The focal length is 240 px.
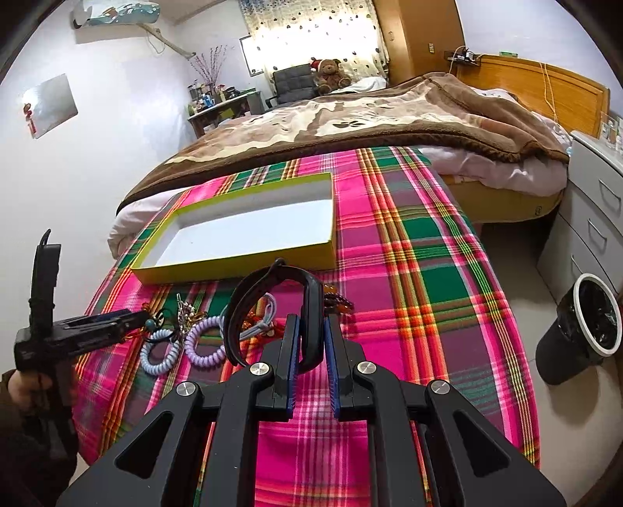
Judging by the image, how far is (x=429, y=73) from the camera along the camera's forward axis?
4.026 ft

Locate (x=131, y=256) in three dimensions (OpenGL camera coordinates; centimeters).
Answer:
(-33.7, 1.0, -36.2)

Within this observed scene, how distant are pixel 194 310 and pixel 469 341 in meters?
0.257

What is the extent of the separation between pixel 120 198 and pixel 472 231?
6.236ft

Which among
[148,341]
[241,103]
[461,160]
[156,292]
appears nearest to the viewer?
[148,341]

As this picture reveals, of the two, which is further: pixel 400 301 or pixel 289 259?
pixel 289 259

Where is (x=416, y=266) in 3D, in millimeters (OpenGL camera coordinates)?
(98, -5, -205)

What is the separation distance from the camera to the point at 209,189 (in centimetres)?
47.5

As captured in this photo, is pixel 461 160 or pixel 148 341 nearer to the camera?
pixel 148 341

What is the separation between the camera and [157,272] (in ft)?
0.834

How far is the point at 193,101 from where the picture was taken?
6.621 ft

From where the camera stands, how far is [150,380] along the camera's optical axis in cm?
17.4

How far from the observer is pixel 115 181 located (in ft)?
3.964

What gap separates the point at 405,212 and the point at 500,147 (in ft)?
1.688

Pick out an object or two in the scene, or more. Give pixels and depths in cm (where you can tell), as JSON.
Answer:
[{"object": "black band", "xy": [313, 318]}, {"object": "brown blanket", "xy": [350, 124], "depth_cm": 84.5}, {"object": "black bin", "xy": [584, 328]}]

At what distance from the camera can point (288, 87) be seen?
2019 mm

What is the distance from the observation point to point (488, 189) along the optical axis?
1.671 ft

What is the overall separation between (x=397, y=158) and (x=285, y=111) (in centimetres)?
139.7
